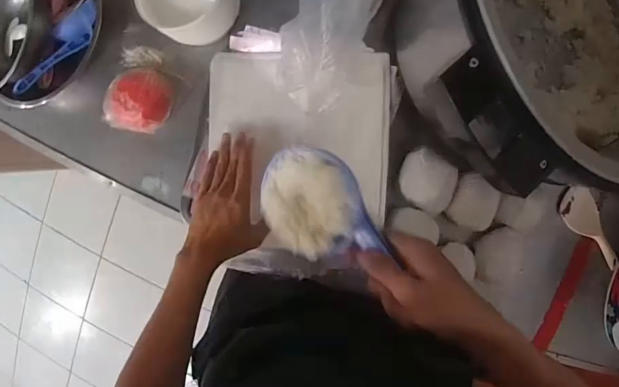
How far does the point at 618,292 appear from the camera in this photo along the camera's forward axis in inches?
21.90

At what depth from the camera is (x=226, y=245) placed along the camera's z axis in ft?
1.703

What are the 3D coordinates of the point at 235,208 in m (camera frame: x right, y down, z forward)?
(-0.092, 0.019, 0.524)

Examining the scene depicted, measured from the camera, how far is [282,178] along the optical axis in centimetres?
37.1

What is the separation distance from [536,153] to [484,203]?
0.929 ft

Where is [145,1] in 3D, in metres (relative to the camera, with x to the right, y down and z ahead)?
(-0.214, -0.252, 0.482)

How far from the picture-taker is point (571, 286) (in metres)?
0.618

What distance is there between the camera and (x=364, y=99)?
57.2 centimetres

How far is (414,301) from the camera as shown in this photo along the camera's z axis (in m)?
0.340

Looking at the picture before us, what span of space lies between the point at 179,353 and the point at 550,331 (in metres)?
0.599

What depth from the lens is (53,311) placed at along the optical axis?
147.6 cm

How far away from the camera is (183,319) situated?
0.471 m

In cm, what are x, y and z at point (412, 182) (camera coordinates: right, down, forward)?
(14.1, -1.3, 56.6)

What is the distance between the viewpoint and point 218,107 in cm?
58.3

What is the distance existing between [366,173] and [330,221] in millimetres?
220
